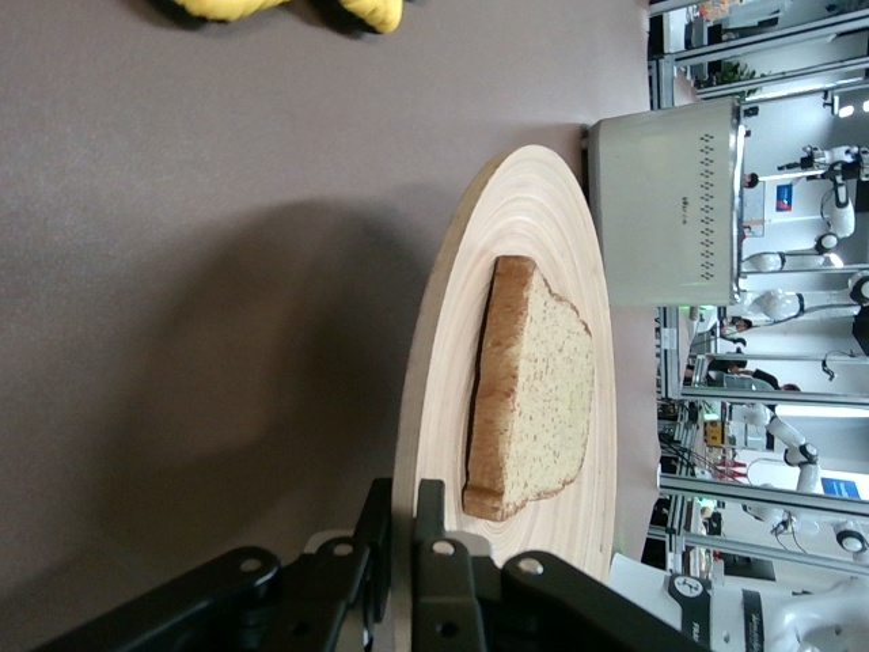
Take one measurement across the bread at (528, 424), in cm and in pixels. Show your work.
Real size ≈ 9.8 cm
Edge pixels: (520, 511), (543, 277)
Size in the image = √((543 - 520)² + (511 - 277)²) = 235 px
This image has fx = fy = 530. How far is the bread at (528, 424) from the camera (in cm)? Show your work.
Depth = focal length × real size / size in the image = 530 × 9.8 / 235 = 22.1 cm
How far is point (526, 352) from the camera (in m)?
0.21
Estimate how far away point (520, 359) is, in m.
0.21
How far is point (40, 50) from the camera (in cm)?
14.6
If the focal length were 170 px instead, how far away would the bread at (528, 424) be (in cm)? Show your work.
Depth = focal length × real size / size in the image = 170 × 9.8 / 235 = 7.1 cm
